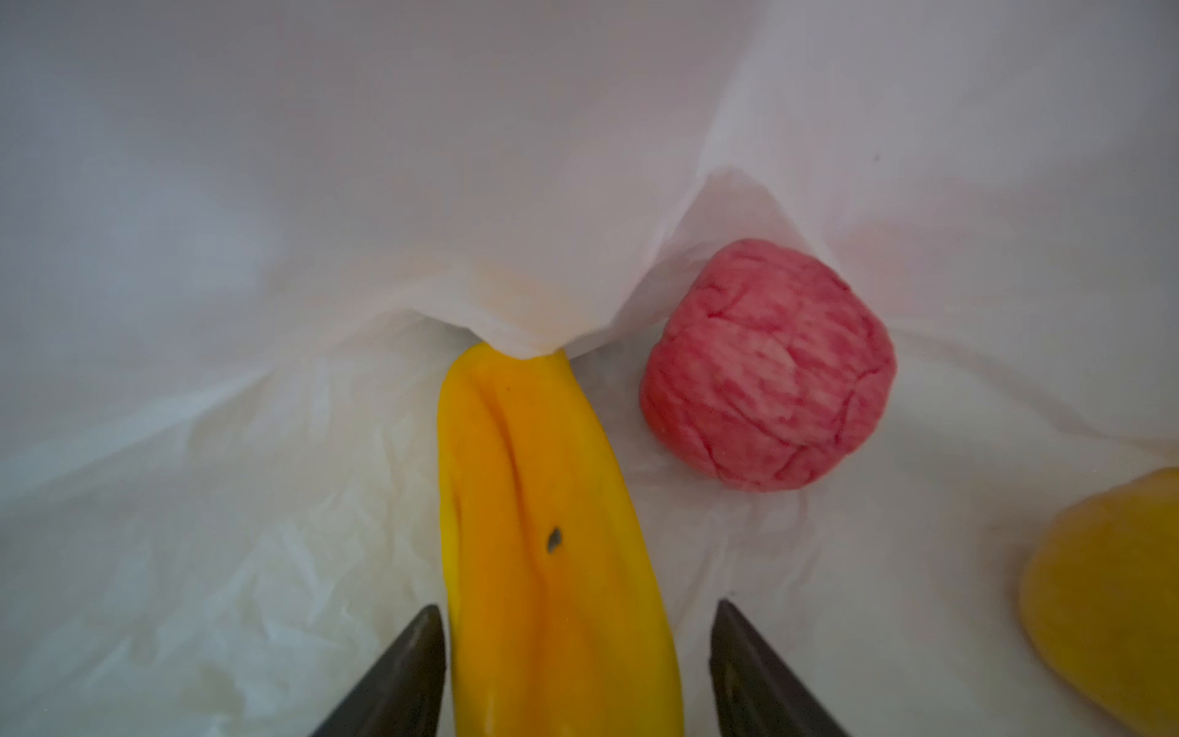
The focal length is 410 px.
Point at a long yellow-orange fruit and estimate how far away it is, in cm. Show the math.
Location: (542, 510)
Edge pixels: (442, 551), (642, 535)
Size in the image = √((642 - 442)² + (551 - 535)²) = 201 px
Actual size ≈ 4.7 cm
Depth = focal length × actual size / size in the image = 410 × 4.7 / 201 = 9.6 cm
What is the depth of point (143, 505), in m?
0.127
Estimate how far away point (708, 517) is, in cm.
13.9
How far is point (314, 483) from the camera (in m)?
0.136
